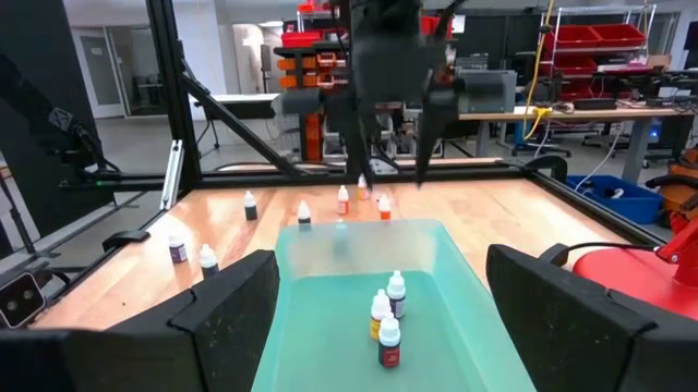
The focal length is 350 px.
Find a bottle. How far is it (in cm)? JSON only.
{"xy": [388, 333], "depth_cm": 28.5}
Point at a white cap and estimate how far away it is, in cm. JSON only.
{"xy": [207, 256], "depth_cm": 40.3}
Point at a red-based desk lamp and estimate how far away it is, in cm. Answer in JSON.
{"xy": [652, 276], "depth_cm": 35.0}
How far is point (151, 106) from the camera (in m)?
4.385
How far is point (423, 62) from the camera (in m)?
0.252
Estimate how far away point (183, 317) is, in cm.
6.2
